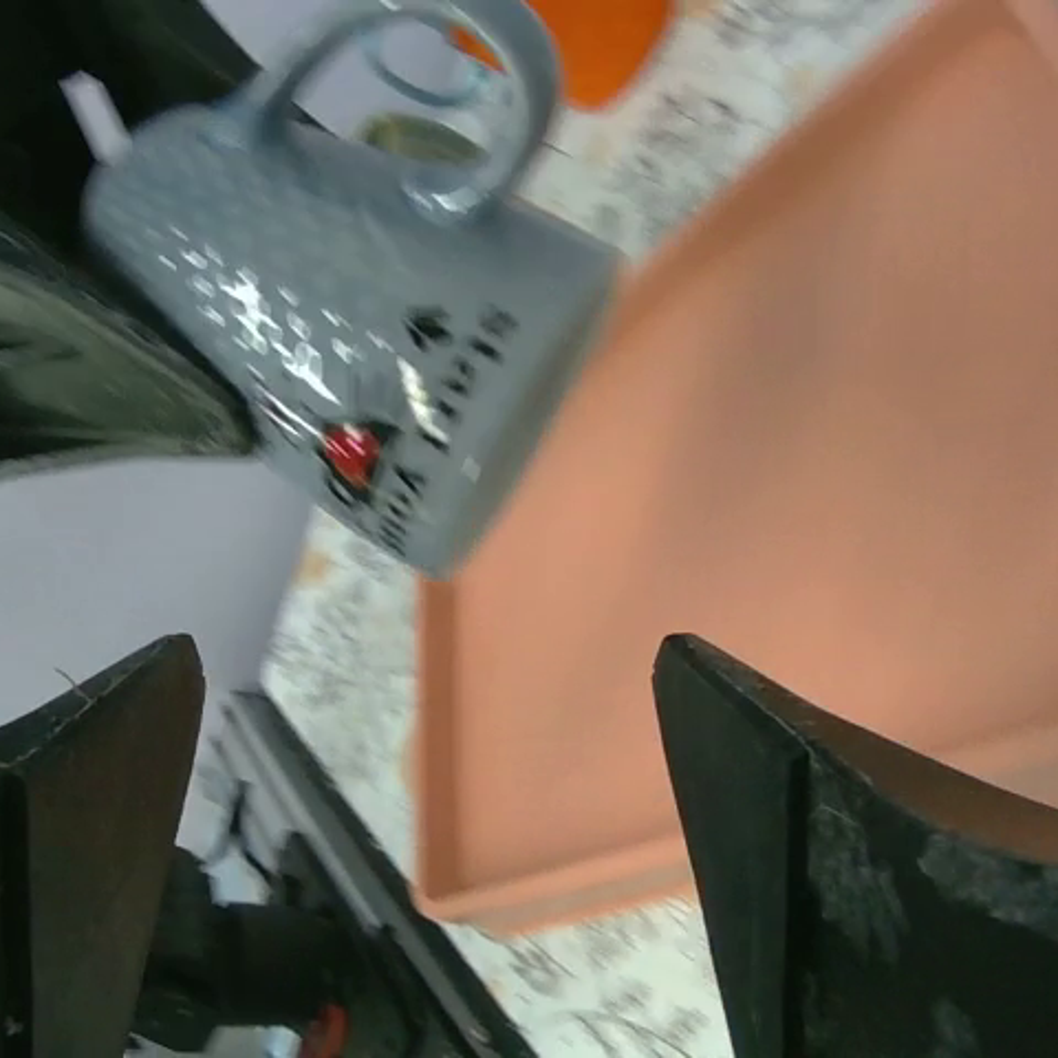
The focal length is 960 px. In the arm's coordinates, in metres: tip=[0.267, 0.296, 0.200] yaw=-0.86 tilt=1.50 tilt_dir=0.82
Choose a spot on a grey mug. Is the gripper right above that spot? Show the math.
Grey mug: at (373, 287)
Where the gripper would land: (1047, 816)
Offset right in the image ~ 0.021 m (measured in the arm's xy plane; from this camera angle, the point appears left of the landing spot)
Offset up in the image ~ 0.050 m
Image right, in the arm's axes = (cos(yaw), sin(yaw)) = (cos(-0.86), sin(-0.86)) = (0.652, -0.758)
Image up, in the arm's axes = (-sin(yaw), cos(yaw)) = (0.758, 0.652)
Move = offset right * image right + offset up * image up = 0.021 * (0.652, -0.758) + 0.050 * (0.758, 0.652) = (0.052, 0.017) m
Goal = tip + move = (0.267, 0.296) + (0.052, 0.017) = (0.319, 0.313) m
Distance to move = sqrt(0.052**2 + 0.017**2) = 0.055 m
Lined up (within 0.02 m)? 0.055 >= 0.02, so no
